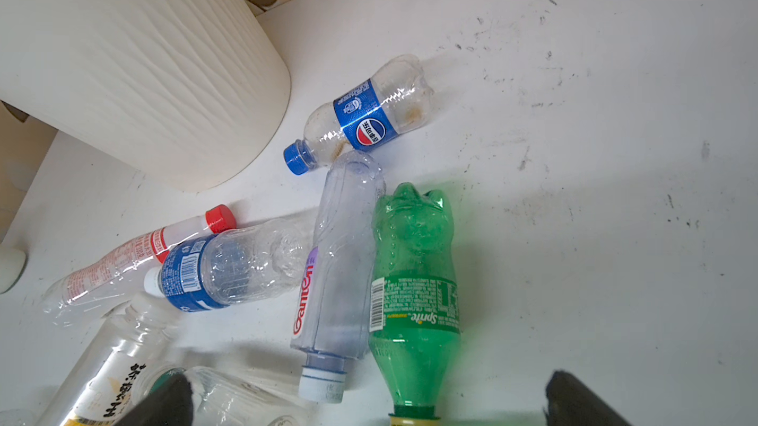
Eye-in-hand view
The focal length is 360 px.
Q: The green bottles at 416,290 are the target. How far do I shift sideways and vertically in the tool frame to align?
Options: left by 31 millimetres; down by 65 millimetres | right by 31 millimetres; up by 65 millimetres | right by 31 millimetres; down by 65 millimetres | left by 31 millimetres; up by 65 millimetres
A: right by 31 millimetres; down by 65 millimetres
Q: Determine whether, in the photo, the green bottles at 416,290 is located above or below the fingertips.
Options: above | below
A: above
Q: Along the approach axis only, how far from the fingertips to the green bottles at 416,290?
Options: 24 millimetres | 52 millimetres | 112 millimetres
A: 112 millimetres
